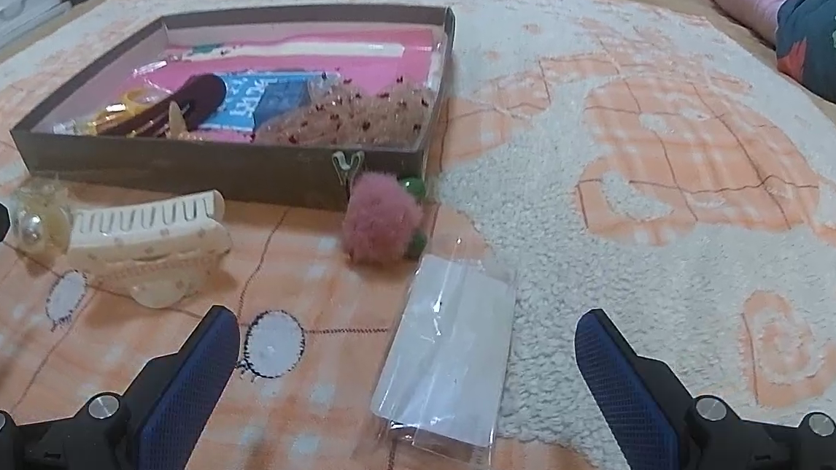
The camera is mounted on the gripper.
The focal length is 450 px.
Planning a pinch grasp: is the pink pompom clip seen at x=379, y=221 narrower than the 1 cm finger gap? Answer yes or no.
No.

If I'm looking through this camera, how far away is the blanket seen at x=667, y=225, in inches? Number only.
8

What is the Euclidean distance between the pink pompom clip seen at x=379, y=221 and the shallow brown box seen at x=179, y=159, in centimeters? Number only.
12

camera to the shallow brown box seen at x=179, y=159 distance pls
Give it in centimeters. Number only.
21

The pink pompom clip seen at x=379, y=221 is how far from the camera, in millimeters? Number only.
181

